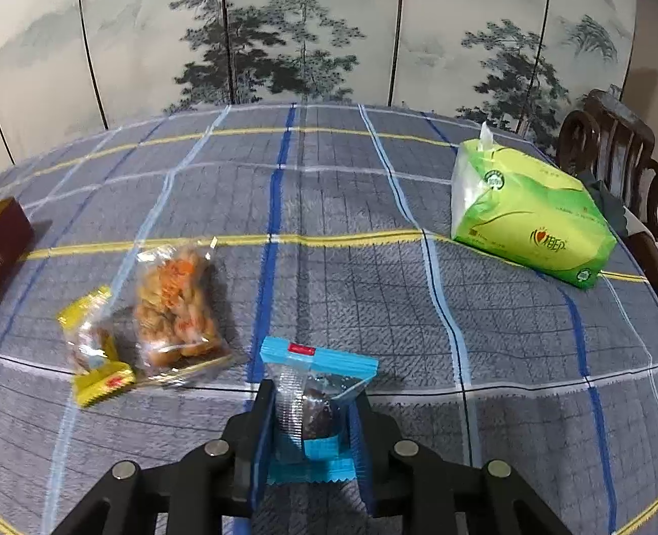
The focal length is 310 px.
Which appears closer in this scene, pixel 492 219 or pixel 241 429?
pixel 241 429

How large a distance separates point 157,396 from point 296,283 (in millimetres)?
99

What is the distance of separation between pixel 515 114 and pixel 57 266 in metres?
1.265

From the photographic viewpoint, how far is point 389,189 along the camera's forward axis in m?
0.264

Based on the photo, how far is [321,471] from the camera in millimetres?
93

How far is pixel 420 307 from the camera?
0.171 m

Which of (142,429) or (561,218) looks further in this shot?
(561,218)

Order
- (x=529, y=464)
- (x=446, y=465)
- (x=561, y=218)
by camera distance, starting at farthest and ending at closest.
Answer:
(x=561, y=218) > (x=529, y=464) > (x=446, y=465)

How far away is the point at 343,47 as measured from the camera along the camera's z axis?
0.755 metres

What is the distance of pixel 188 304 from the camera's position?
142 mm

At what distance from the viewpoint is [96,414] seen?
112 mm

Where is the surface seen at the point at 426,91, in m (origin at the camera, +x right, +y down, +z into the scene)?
(0.324, -0.589, 0.875)

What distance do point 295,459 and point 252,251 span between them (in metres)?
0.135

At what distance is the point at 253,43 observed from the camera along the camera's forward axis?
69.7 cm

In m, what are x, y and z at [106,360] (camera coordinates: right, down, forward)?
(-0.107, 0.042, 0.117)

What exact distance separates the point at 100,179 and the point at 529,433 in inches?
17.58

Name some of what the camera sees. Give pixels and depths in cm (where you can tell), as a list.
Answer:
- small yellow packet (96, 351): 11.6 cm
- green tissue pack (529, 224): 18.1 cm
- blue-edged clear snack packet (316, 387)

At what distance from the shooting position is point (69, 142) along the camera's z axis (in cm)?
41.6
